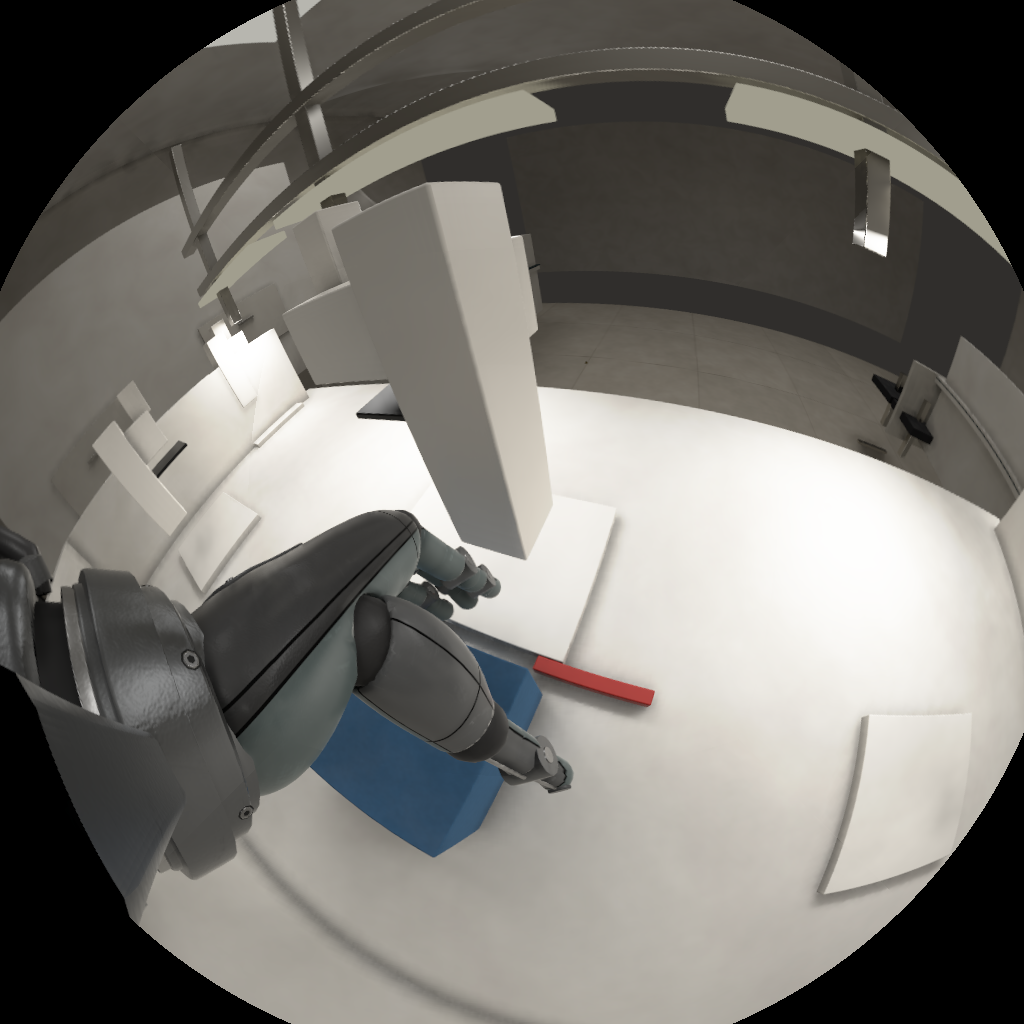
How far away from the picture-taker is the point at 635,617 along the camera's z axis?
15.10 inches

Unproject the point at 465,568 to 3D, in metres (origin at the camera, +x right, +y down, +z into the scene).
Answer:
(-0.026, 0.031, 0.183)

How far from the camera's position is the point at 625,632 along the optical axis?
374 millimetres

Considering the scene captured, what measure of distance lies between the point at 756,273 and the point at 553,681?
26.859 feet

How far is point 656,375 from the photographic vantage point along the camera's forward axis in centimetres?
249.3

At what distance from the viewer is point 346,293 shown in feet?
0.650

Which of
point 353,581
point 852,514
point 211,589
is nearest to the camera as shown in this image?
point 353,581

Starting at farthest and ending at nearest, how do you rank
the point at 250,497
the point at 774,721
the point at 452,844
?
1. the point at 250,497
2. the point at 774,721
3. the point at 452,844

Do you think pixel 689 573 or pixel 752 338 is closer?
pixel 689 573

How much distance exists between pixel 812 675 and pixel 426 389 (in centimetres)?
51.8

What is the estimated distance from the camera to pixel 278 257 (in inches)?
53.88

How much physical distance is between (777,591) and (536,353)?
3.219 metres

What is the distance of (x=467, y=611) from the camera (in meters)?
0.413

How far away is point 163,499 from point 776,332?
5526 mm

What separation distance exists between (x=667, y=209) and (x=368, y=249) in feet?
25.911

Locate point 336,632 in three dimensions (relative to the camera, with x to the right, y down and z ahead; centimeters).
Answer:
(-4.0, 2.7, 6.6)

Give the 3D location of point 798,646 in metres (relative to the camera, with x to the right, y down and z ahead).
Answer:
(0.369, 0.173, 0.297)

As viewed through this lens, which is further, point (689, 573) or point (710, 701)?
point (689, 573)

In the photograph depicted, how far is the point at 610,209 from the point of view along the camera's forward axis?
4.760 m

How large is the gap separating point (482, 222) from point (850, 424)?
339.2 cm

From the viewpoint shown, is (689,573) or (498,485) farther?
(689,573)

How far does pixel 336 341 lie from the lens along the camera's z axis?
0.242 meters

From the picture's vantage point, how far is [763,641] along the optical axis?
318mm
